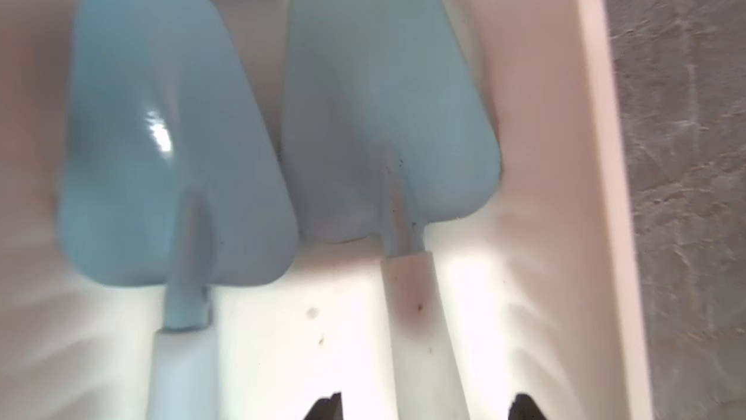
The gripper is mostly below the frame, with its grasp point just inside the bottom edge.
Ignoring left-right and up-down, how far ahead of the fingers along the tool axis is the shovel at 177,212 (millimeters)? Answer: about 49 mm
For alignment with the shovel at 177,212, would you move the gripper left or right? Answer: left
